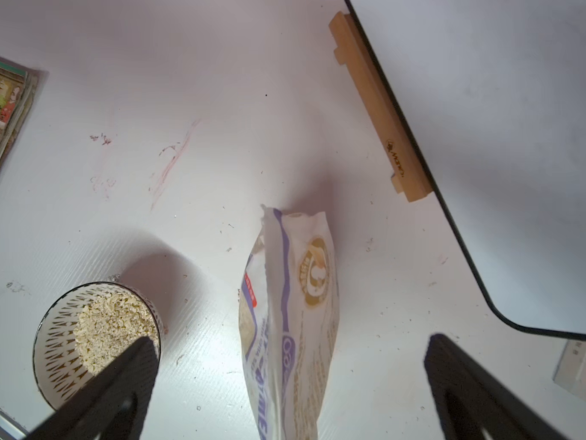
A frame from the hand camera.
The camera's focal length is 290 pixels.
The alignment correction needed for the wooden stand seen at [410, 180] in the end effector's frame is 11.5 cm right and 2.7 cm down.
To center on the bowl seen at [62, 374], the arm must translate left.
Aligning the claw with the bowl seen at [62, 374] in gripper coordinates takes 21.2 cm left and 17.7 cm down.
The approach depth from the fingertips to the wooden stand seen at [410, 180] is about 18.7 cm.
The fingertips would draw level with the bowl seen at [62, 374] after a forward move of 10.4 cm.
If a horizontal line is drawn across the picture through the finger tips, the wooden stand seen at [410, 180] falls above it.
